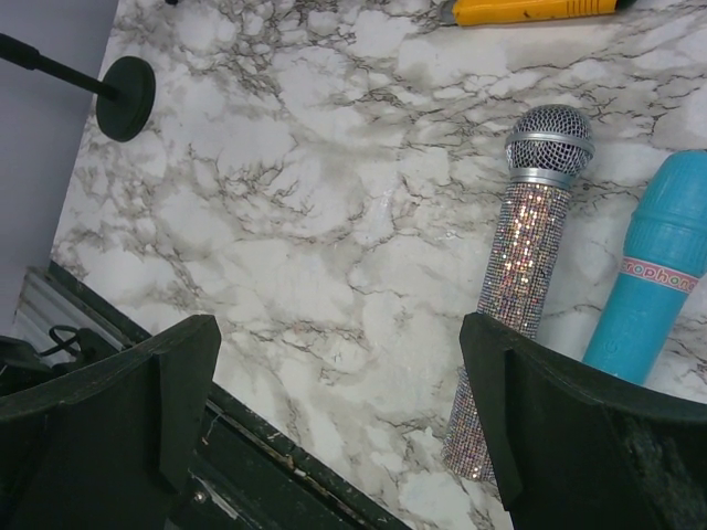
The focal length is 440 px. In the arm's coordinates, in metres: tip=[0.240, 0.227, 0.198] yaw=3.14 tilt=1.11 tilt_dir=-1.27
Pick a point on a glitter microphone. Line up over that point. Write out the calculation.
Glitter microphone: at (548, 144)
Going straight down, the gripper lands at: (484, 328)
Gap right in the picture: about 0.057 m
Gap up in the picture: about 0.102 m
Picture right, in the arm's axes = (cos(yaw), sin(yaw)) = (cos(3.14), sin(3.14)) = (-1.000, 0.002)
Picture up, in the arm's axes = (-sin(yaw), cos(yaw)) = (-0.002, -1.000)
Move = gap right * picture right + gap up * picture up = 0.057 * (-1.000, 0.002) + 0.102 * (-0.002, -1.000) = (-0.057, -0.102) m
New position = tip + move = (0.240, 0.227) + (-0.057, -0.102) = (0.183, 0.125) m
Distance to move = sqrt((-0.057)^2 + (-0.102)^2) = 0.117 m
Already lined up (within 0.02 m)? 0.117 >= 0.02, so no
